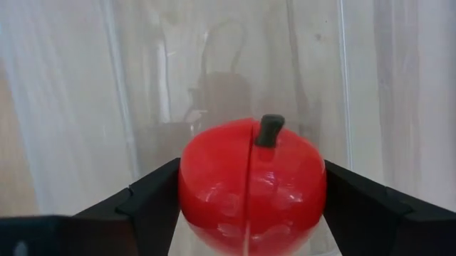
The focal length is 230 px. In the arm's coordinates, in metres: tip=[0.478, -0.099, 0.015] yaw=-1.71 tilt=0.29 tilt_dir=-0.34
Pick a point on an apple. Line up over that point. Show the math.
Apple: pixel (251, 186)
Going straight down, the gripper lands at: (251, 170)
Offset right in the image ~ -0.006 m
Offset up in the image ~ 0.004 m
Image right, in the arm's axes = (cos(yaw), sin(yaw)) = (cos(-1.71), sin(-1.71)) = (-0.139, -0.990)
Image up, in the arm's axes = (-sin(yaw), cos(yaw)) = (0.990, -0.139)
Move = offset right * image right + offset up * image up = -0.006 * (-0.139, -0.990) + 0.004 * (0.990, -0.139) = (0.005, 0.005) m
New position = tip + move = (0.478, -0.099) + (0.005, 0.005) = (0.483, -0.094) m
Length of the move = sqrt(0.005**2 + 0.005**2) = 0.007 m
Lined up already (within 0.02 m)? 0.007 < 0.02, so yes
